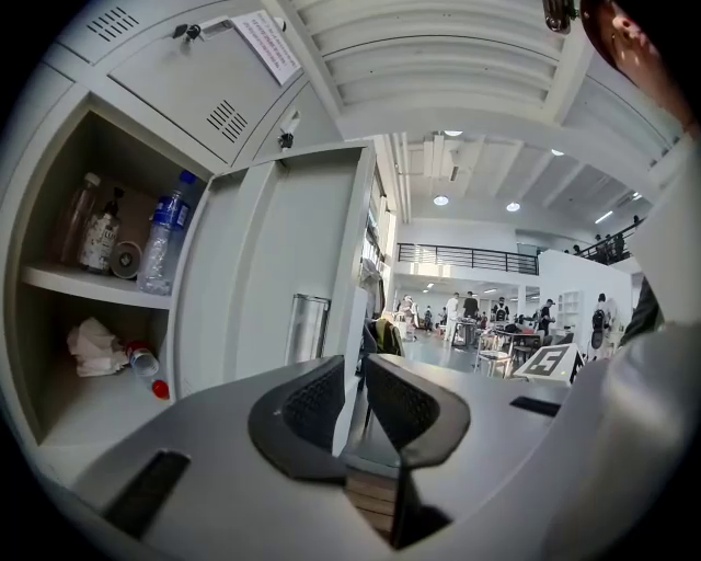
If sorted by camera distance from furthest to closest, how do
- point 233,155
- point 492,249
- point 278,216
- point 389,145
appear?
1. point 492,249
2. point 389,145
3. point 233,155
4. point 278,216

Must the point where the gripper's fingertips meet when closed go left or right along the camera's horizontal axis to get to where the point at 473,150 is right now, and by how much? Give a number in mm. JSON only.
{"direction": "right", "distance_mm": 3131}

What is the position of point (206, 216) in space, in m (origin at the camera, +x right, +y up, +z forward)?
(-0.225, 0.094, 0.197)

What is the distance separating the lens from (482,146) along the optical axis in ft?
9.28

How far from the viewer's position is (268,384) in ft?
0.20

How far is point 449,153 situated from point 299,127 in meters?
5.13

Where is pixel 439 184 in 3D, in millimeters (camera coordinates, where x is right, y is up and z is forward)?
(2952, 3133, 4785)

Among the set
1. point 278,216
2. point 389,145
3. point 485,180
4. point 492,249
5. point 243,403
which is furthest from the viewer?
point 492,249

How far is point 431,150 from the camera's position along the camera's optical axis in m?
3.60

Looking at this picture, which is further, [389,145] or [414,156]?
[414,156]

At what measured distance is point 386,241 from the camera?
5839 millimetres

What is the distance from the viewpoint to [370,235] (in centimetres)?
385.0

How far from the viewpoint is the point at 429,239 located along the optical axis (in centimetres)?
614.4

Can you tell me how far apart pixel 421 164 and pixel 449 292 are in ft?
14.36

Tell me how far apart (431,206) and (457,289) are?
3353 millimetres

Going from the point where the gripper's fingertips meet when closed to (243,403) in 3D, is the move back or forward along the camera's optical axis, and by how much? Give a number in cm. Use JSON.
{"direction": "back", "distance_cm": 6.3}

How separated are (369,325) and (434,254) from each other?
5.83m

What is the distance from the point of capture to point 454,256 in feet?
18.69

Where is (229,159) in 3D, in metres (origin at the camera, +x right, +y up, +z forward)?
(-0.211, 0.202, 0.209)

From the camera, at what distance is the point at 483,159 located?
3.22 meters

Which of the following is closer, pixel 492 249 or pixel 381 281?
pixel 381 281

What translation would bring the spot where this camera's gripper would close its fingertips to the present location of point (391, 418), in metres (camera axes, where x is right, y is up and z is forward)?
(0.015, -0.028, -0.033)

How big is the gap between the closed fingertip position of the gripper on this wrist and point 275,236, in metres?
0.15

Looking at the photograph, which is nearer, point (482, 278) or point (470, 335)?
point (470, 335)

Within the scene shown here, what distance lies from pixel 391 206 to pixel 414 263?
7.821 feet

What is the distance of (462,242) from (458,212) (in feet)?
3.88

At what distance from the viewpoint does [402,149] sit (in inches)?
141.37
